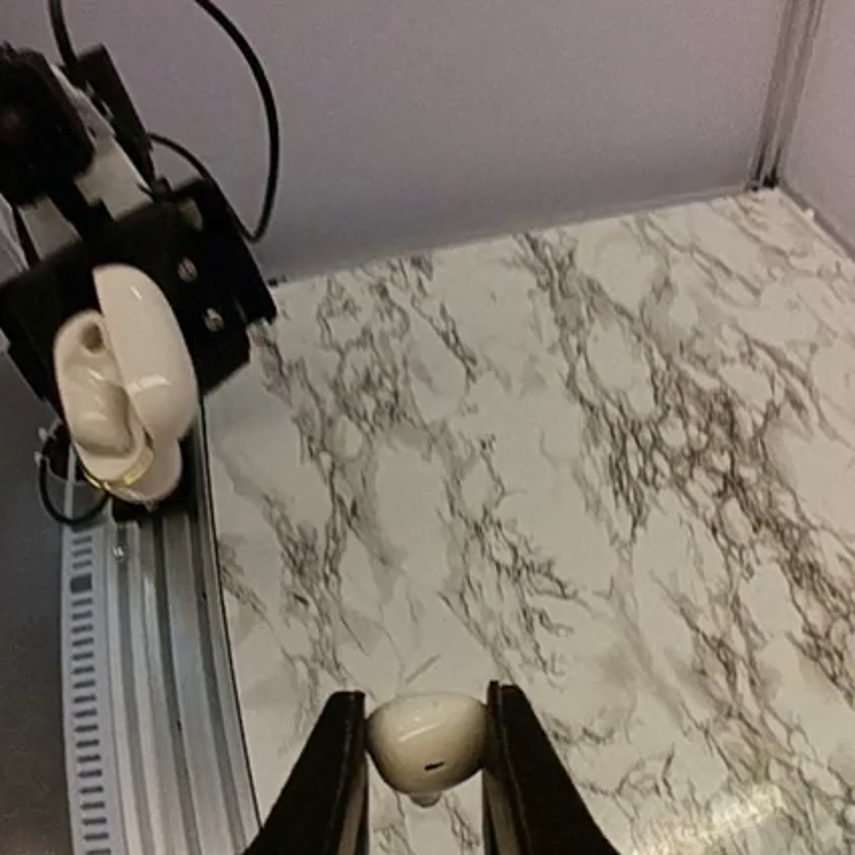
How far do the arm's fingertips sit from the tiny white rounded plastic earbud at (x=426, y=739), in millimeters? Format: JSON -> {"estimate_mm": 10}
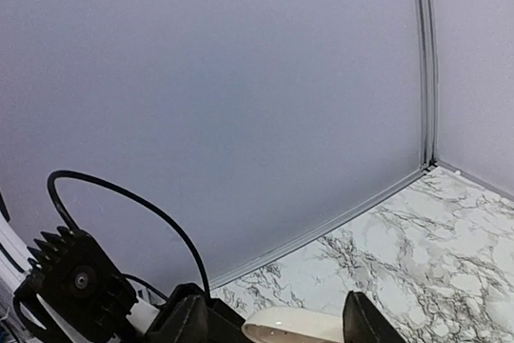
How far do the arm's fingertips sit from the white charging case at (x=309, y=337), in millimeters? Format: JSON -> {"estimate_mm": 19}
